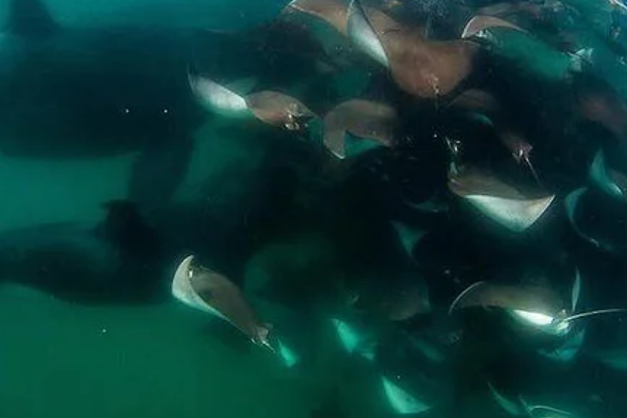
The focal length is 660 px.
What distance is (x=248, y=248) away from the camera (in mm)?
6447

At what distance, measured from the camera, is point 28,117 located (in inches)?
334

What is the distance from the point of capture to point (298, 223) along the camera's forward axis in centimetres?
634

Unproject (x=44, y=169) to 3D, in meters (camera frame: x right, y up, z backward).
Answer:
(-3.85, 0.56, -9.24)

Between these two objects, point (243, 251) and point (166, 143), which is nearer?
point (243, 251)

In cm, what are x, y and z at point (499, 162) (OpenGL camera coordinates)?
(153, 39, -547)

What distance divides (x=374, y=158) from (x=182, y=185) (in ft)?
9.26

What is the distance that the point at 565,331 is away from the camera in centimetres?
540

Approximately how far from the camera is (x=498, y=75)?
19.3 feet

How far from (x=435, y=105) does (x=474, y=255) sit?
1.34 metres

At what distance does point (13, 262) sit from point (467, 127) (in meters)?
4.64

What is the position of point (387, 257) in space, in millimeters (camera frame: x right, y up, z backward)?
(652, -422, -5865)

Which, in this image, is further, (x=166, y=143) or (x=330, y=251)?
(x=166, y=143)

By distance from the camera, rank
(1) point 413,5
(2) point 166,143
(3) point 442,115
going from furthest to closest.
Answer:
1. (2) point 166,143
2. (1) point 413,5
3. (3) point 442,115

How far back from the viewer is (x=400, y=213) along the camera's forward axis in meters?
5.74

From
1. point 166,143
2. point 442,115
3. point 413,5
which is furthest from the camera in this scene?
point 166,143

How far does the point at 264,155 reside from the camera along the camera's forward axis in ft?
21.0

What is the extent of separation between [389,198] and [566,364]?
2226mm

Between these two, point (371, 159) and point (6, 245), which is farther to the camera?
point (6, 245)

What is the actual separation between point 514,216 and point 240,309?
208 cm

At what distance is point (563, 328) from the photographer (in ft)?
17.4

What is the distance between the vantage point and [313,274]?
20.1 ft

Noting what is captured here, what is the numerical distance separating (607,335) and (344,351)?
100 inches
